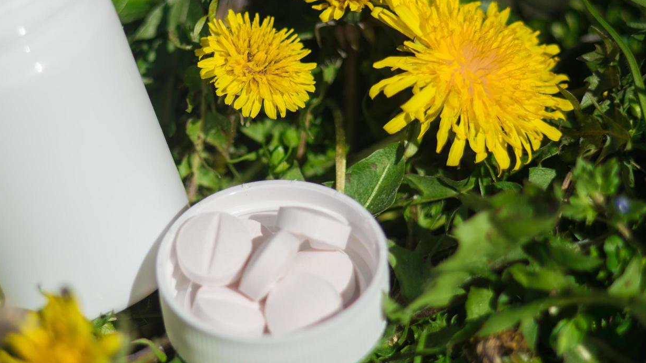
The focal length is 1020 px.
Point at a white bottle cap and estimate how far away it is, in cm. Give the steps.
Pixel: (299, 344)
Opposite edges: (178, 351), (386, 244)
Size in pixels = √((386 − 178)² + (351 − 244)²) = 234 px
True size ≈ 4.0 cm
Depth = focal length × true size / size in pixels = 1020 × 4.0 / 234 = 17.4 cm
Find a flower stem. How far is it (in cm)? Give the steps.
Pixel: (339, 149)
Opposite edges: (338, 107), (340, 192)
Size in pixels = √((340 − 338)² + (192 − 107)²) = 85 px
True size ≈ 1.8 cm
Depth = focal length × true size / size in pixels = 1020 × 1.8 / 85 = 21.6 cm
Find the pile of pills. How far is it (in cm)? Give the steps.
Pixel: (264, 270)
Opposite edges: (178, 272), (354, 269)
Size in pixels = √((354 − 178)² + (272 − 269)²) = 176 px
True size ≈ 3.1 cm
Depth = focal length × true size / size in pixels = 1020 × 3.1 / 176 = 18.0 cm
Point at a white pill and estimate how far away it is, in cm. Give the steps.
Pixel: (213, 248)
Opposite edges: (180, 266), (247, 230)
Size in pixels = √((247 − 180)² + (266 − 230)²) = 76 px
True size ≈ 1.4 cm
Depth = focal length × true size / size in pixels = 1020 × 1.4 / 76 = 18.8 cm
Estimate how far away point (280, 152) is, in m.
0.222
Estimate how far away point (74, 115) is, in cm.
17.8
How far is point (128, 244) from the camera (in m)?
0.190
